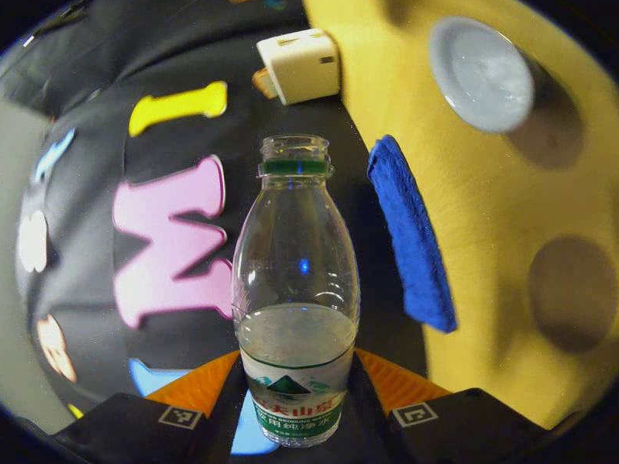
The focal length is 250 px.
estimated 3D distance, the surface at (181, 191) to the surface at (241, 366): 42 centimetres
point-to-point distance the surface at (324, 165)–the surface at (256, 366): 11 centimetres
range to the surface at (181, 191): 43 centimetres
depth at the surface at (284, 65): 38 centimetres
